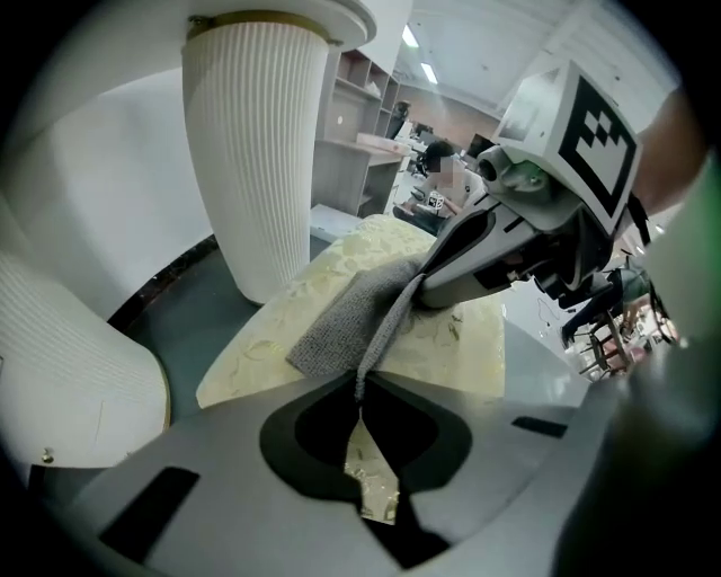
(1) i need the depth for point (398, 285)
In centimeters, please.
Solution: 15.3 centimeters.
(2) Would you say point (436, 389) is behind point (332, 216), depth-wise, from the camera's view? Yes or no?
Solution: No.
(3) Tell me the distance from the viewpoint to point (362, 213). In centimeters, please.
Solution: 169.1 centimeters.
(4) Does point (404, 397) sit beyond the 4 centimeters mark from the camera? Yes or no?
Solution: Yes.
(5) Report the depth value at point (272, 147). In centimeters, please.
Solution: 24.1 centimeters.
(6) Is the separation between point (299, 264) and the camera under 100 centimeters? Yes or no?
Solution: Yes.
